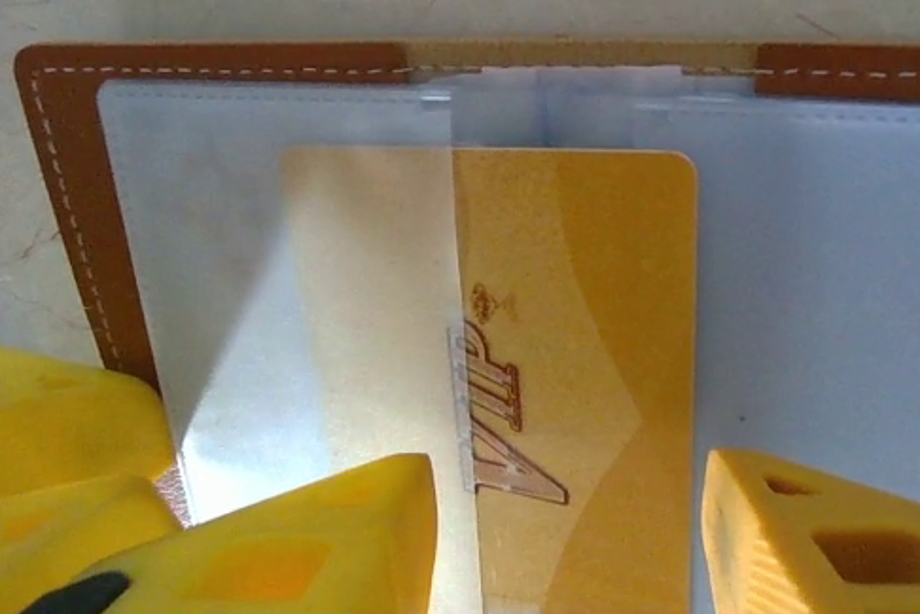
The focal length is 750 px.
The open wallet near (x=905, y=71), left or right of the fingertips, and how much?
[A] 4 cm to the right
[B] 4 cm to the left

[A]

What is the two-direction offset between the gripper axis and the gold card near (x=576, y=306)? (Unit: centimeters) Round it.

0 cm to the right; 2 cm up

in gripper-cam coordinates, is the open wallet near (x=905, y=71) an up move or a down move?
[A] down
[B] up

[B]

